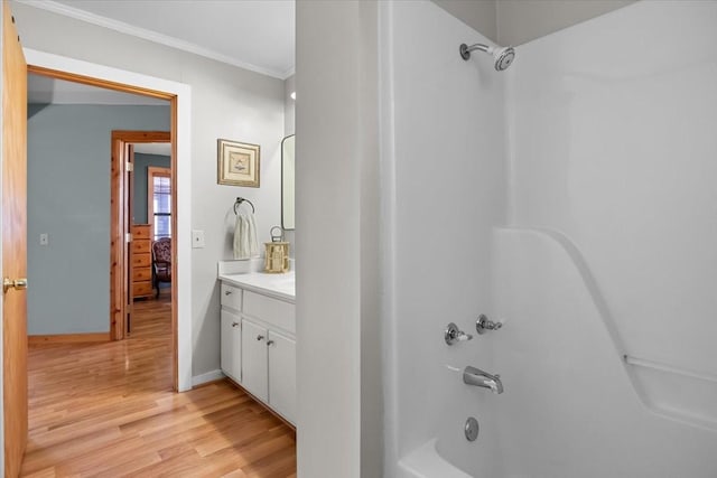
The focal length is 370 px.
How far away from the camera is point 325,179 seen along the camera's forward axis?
3.55 feet

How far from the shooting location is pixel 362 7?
98 centimetres

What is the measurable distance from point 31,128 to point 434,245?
4.50 meters

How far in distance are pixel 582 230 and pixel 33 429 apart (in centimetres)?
297

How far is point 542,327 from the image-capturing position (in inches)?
52.2

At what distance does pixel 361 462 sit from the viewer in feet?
3.07

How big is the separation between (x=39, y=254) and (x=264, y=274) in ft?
8.79

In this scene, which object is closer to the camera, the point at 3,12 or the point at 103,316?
the point at 3,12

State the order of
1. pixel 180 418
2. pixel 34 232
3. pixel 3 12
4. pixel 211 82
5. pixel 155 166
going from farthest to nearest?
pixel 155 166 → pixel 34 232 → pixel 211 82 → pixel 180 418 → pixel 3 12

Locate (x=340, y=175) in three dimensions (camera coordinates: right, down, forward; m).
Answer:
(-0.05, -0.18, 1.03)

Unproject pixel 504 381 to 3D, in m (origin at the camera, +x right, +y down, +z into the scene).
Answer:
(0.55, 0.53, 1.39)

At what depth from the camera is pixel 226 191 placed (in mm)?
2836

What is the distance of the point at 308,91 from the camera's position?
3.75 ft

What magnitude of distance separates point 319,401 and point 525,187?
1.07 meters

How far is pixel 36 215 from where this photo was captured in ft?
12.3

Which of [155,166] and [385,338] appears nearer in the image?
[385,338]

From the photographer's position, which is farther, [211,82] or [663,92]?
[211,82]

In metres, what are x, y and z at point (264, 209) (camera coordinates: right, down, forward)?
(-0.76, -0.24, 3.04)

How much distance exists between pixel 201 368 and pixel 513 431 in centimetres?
218

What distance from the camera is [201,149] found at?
269cm

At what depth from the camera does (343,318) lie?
1.02m

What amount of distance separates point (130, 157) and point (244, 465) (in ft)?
12.0

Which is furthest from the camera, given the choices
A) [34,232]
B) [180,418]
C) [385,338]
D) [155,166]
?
[155,166]
